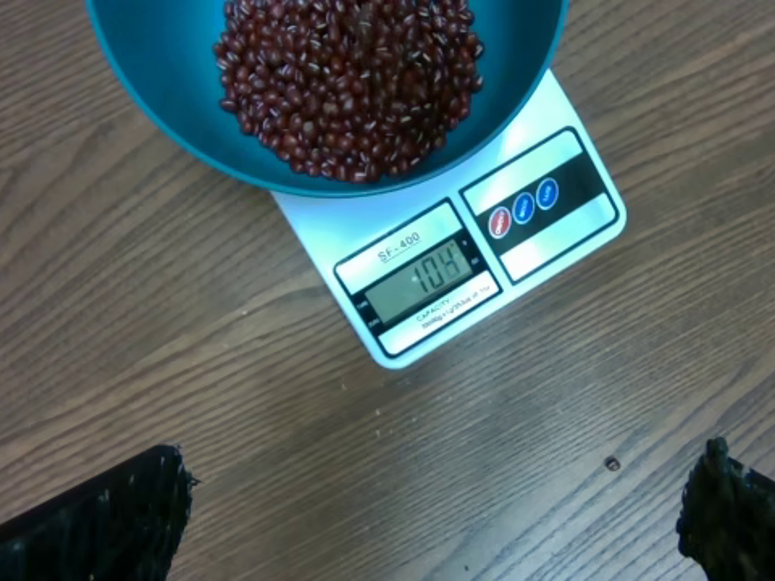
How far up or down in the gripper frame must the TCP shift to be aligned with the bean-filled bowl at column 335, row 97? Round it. 5 centimetres up
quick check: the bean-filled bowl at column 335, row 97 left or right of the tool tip left
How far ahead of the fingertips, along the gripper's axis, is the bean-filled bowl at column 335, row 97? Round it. 17 centimetres
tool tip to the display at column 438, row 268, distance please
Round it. 18 centimetres
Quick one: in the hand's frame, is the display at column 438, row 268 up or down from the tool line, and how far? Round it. 3 centimetres down
